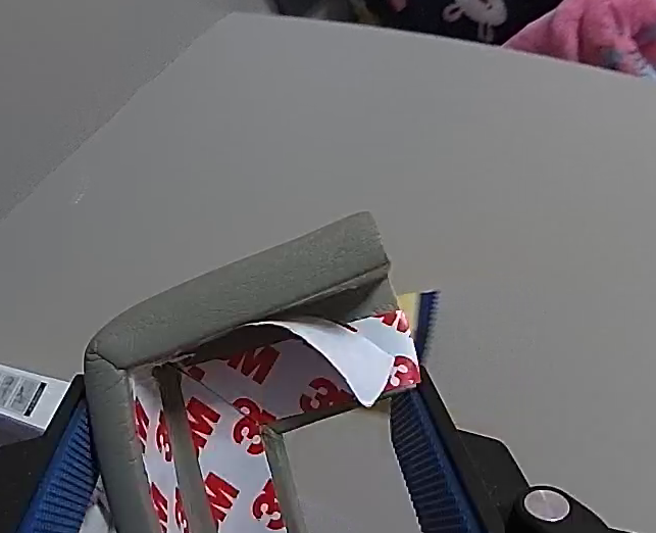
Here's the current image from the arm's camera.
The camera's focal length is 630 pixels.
1. Tell me which of the spot at pixel column 613, row 375 and the spot at pixel column 26, row 165 is more distant from the lens.
The spot at pixel column 26, row 165.
2. I'd like to know the distance between the spot at pixel column 26, row 165 and the spot at pixel column 640, row 322. Round it.
It's about 42 cm.
3. Compute the depth of the spot at pixel column 60, row 208 in camera coordinates. Round it.
Roughly 41 cm.
4. I want to know how far the spot at pixel column 640, row 322 is from the camera. Round it.
About 22 cm from the camera.
